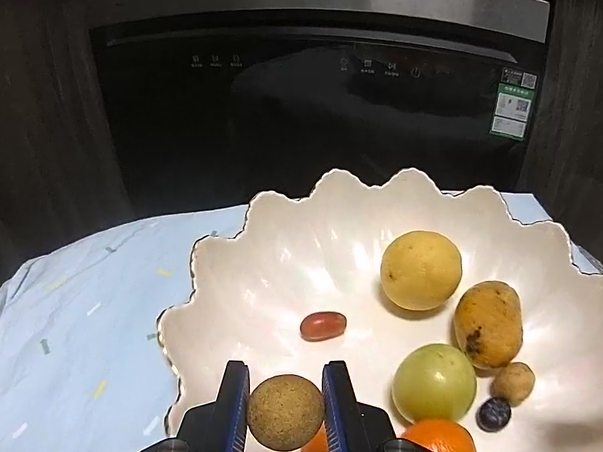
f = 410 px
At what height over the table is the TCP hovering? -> I'd estimate 11.0 cm.
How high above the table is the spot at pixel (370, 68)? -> It's 11.2 cm up.
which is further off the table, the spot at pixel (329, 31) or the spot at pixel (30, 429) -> It's the spot at pixel (329, 31).
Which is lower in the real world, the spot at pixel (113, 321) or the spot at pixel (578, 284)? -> It's the spot at pixel (113, 321).
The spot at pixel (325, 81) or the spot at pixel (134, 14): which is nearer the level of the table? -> It's the spot at pixel (325, 81).
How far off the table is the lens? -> It's 22.4 cm up.
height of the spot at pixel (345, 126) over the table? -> It's 3.2 cm up.
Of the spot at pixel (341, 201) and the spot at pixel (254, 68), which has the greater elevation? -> It's the spot at pixel (254, 68).
